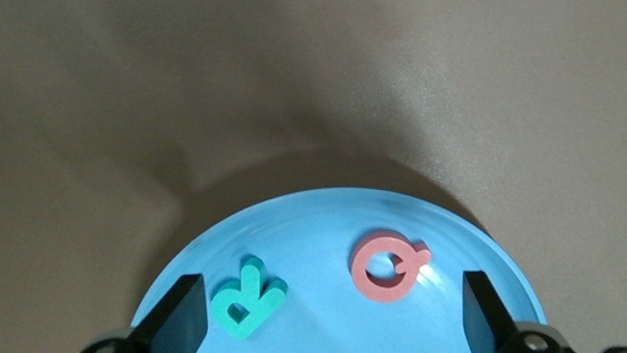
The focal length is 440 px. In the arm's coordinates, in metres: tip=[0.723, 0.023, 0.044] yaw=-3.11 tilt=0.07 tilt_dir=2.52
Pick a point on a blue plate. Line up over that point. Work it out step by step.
Blue plate: pixel (328, 335)
Spot straight below the gripper: (335, 234)
Offset right in the picture ~ -0.005 m
Offset up in the picture ~ -0.053 m
Picture right, in the arm's axes = (cos(yaw), sin(yaw)) = (cos(-3.11), sin(-3.11)) = (-1.000, -0.032)
Picture up, in the arm's axes = (-sin(yaw), cos(yaw)) = (0.032, -1.000)
Move = offset right * picture right + offset up * picture up = -0.005 * (-1.000, -0.032) + (-0.053) * (0.032, -1.000) = (0.003, 0.053) m
Target = tip + move = (0.723, 0.023) + (0.003, 0.053) = (0.726, 0.076) m
Length of the move = sqrt(0.003**2 + 0.053**2) = 0.053 m
Already lined up (within 0.02 m)? 0.053 >= 0.02, so no
